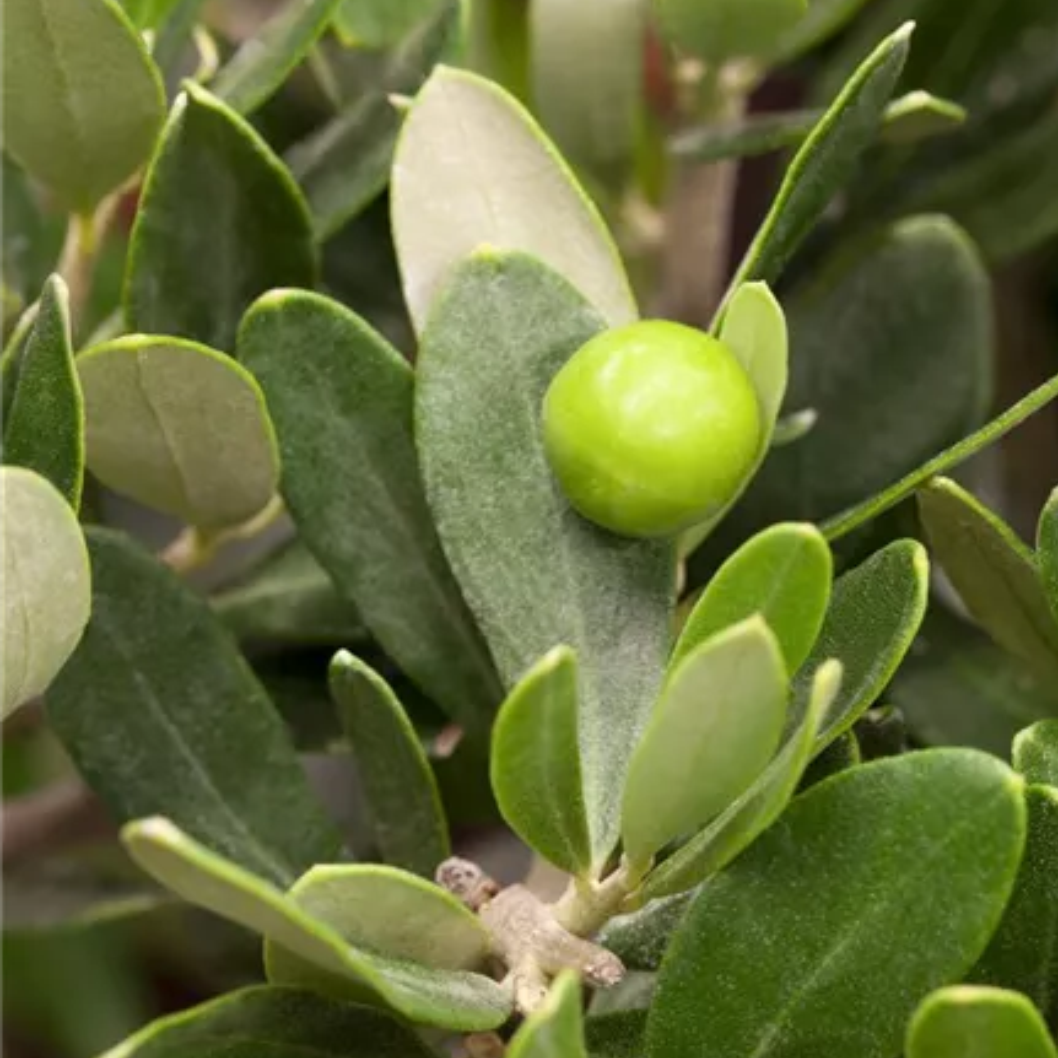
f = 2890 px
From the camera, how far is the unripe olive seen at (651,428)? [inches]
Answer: About 7.2 in
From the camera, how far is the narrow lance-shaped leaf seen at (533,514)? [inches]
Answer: About 7.6 in
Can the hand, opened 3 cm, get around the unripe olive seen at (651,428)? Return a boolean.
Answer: True
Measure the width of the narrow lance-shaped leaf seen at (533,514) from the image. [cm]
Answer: About 1.5 cm
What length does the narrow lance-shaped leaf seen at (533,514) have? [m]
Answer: About 0.040 m
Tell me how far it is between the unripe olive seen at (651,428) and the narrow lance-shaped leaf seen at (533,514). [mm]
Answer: About 14 mm
